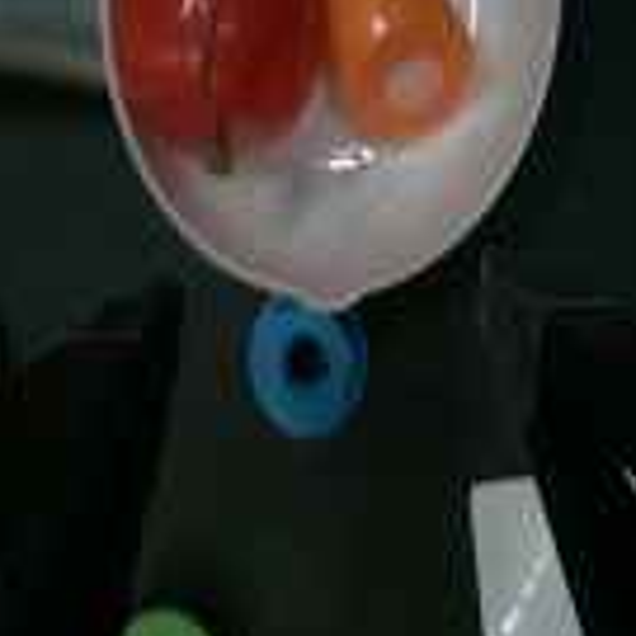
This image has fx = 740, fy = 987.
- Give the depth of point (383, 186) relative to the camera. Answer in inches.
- About 8 inches.
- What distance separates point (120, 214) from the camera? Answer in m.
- It's about 0.20 meters away.
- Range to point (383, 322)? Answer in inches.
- The depth is 8 inches.
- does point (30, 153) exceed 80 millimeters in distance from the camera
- Yes.
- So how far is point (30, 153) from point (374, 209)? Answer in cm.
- Estimated: 10 centimeters.
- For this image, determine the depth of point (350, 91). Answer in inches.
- About 7 inches.
